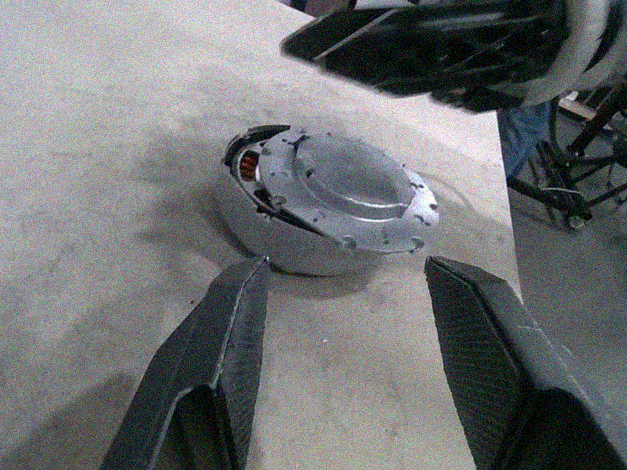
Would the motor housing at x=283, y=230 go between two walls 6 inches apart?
yes
